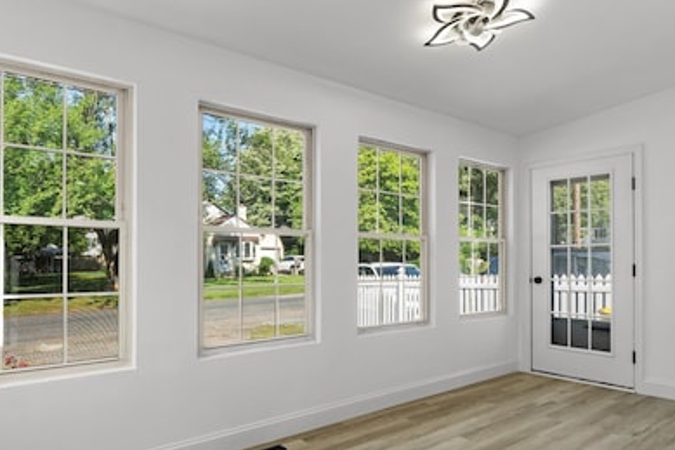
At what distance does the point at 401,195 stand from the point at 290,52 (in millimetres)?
1642

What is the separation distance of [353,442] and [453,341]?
5.84 ft

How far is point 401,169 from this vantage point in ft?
14.8

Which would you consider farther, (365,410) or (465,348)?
(465,348)

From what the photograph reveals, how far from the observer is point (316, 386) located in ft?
11.7

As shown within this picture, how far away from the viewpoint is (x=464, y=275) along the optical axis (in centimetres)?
498

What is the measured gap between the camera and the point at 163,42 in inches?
117

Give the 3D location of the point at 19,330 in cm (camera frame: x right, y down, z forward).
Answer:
(-165, 55, 246)

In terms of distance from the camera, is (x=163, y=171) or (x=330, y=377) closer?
(x=163, y=171)

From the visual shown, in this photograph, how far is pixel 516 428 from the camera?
3.54 m

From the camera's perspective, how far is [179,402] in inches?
113

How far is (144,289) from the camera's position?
279 centimetres

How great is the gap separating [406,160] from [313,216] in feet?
4.24

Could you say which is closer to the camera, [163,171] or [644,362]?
[163,171]

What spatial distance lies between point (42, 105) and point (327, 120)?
6.29 feet

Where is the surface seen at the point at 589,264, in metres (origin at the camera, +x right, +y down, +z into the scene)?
(2.52, 0.42, 4.95)

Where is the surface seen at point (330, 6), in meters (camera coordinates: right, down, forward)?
(-0.05, -1.26, 2.97)

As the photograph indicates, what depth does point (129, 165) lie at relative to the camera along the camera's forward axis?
2.84 metres

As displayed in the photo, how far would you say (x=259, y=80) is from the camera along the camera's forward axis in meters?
3.42

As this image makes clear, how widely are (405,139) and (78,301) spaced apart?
292 cm

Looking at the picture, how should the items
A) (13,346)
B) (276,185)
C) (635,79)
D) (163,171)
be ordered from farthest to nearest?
(635,79) → (276,185) → (163,171) → (13,346)

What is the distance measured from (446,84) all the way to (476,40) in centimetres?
92

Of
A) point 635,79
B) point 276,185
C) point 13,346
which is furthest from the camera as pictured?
point 635,79
